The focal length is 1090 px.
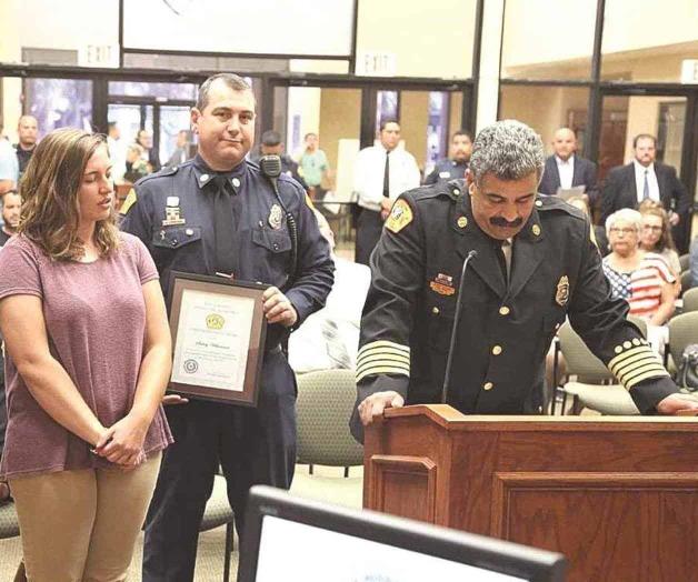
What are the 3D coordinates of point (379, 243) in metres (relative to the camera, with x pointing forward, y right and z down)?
(2.62, 0.07, -0.11)

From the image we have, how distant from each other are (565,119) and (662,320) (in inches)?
215

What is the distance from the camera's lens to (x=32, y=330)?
243 centimetres

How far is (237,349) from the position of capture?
111 inches

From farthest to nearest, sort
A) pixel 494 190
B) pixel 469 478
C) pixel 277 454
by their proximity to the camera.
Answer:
pixel 277 454 > pixel 494 190 > pixel 469 478

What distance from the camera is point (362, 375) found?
7.89 ft

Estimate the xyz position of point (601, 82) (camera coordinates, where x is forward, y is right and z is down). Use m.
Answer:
(11.04, 2.56, -2.11)

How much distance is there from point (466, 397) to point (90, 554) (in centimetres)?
98

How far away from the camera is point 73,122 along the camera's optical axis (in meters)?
11.0

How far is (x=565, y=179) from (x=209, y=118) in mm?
7369

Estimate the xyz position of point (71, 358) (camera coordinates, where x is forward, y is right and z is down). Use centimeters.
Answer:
(247, -63, 15)

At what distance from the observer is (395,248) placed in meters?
2.54

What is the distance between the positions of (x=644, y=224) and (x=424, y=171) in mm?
4471

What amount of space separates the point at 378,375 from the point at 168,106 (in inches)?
352

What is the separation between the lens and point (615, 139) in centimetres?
1176

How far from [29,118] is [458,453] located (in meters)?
8.95

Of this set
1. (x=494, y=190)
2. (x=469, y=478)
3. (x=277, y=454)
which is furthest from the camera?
(x=277, y=454)

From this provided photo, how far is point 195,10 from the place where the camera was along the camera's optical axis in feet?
35.6

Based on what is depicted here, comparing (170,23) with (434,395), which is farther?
(170,23)

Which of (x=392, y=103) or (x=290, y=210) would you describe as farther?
(x=392, y=103)

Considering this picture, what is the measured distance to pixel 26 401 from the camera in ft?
8.18

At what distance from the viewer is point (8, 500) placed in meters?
3.36

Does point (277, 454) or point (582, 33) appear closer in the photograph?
point (277, 454)
